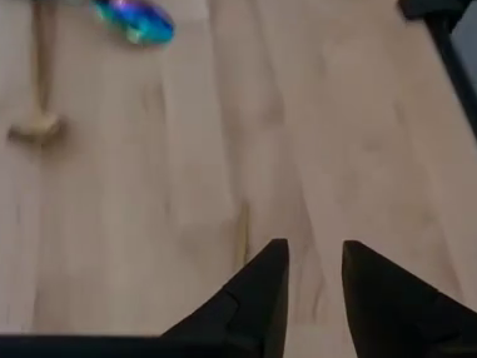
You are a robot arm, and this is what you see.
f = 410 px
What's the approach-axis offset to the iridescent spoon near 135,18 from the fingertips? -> It's 27.2 centimetres.
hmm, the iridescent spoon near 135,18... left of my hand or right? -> Left, judging by the image.
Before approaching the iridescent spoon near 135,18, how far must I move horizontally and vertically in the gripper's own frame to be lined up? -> The gripper should go 13.6 centimetres left and 7.8 centimetres up.
